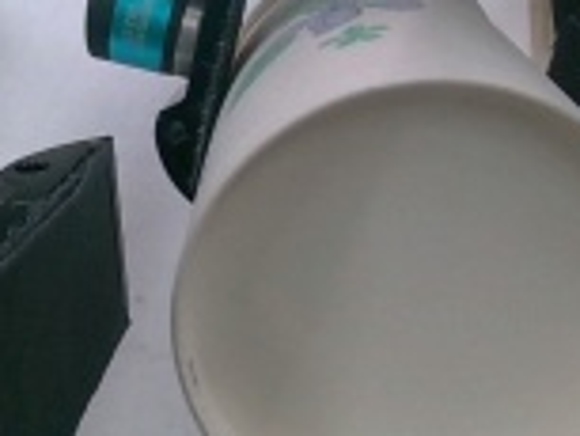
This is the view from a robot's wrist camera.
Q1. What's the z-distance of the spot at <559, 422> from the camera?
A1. About 86 mm from the camera.

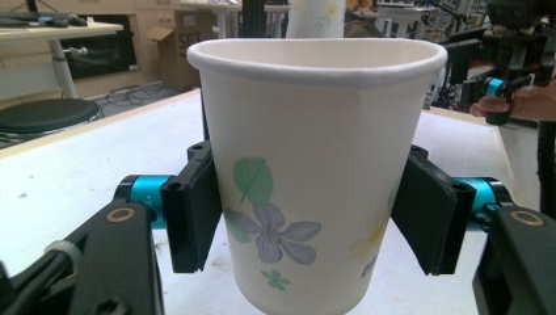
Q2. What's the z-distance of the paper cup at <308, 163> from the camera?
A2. About 62 mm from the camera.

